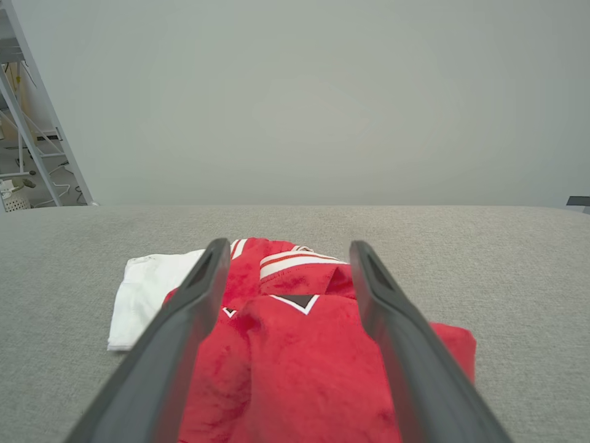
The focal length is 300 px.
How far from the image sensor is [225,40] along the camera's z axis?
0.557m

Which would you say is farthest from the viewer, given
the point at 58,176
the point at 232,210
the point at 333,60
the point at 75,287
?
the point at 58,176

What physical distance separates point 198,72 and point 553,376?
671 millimetres

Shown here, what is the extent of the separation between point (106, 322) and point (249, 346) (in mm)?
175

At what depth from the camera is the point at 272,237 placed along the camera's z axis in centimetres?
37.9

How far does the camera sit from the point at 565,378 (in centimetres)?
20.8

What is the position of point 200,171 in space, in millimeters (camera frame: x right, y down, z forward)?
(-225, -120, 712)

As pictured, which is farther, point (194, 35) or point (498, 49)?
point (194, 35)

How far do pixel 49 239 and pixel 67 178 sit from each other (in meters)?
1.780

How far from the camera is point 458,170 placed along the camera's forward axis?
60.5cm

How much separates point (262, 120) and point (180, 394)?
611mm

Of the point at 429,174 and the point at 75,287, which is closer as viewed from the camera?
the point at 75,287

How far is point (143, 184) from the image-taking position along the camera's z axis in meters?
0.765

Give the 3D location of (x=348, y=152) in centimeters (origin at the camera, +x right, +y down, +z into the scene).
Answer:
(10.8, -14.0, 62.5)

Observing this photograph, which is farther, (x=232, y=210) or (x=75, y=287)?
(x=232, y=210)

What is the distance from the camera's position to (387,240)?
1.187ft

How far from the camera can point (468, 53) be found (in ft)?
1.651

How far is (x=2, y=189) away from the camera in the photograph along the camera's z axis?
53.22 inches

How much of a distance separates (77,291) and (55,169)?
222.9 cm

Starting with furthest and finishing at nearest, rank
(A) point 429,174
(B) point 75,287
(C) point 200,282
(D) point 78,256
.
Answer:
1. (A) point 429,174
2. (D) point 78,256
3. (B) point 75,287
4. (C) point 200,282

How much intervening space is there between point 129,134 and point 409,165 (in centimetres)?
63.5

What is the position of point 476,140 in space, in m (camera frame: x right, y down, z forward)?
(0.336, -0.150, 0.572)

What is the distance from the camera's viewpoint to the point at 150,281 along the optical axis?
308 millimetres
